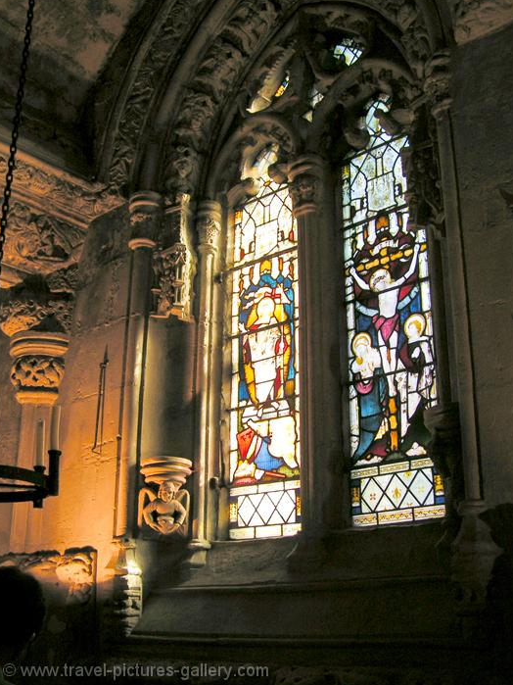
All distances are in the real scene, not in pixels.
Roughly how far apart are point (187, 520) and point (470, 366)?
238 centimetres

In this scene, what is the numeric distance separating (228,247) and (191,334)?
0.77 metres

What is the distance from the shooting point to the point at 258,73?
6.33m

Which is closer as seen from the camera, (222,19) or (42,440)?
(42,440)

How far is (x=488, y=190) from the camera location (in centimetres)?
410

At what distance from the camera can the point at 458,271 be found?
410 cm

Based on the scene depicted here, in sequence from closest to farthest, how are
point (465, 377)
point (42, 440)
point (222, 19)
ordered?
point (42, 440) → point (465, 377) → point (222, 19)

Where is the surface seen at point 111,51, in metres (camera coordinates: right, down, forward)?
(-1.15, -2.30, 6.69)

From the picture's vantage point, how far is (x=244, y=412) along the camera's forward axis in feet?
18.8

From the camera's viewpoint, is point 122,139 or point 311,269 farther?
point 122,139

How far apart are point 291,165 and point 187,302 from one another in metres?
1.18

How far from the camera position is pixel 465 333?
400cm

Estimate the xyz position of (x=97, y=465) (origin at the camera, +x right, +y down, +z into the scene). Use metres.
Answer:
(-1.08, 0.84, 5.76)

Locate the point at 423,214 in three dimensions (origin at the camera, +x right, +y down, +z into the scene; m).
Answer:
(0.90, -0.69, 4.57)

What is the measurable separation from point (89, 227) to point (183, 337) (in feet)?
4.57

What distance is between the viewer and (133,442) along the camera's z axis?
5.62 m

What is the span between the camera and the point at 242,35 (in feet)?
20.7

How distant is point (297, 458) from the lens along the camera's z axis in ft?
17.3

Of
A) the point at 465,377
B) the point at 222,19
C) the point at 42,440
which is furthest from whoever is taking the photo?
the point at 222,19

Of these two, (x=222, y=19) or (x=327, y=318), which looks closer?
(x=327, y=318)

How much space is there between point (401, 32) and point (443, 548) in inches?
125

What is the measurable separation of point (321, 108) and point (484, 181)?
1919 millimetres

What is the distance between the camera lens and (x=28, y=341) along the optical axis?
636 cm
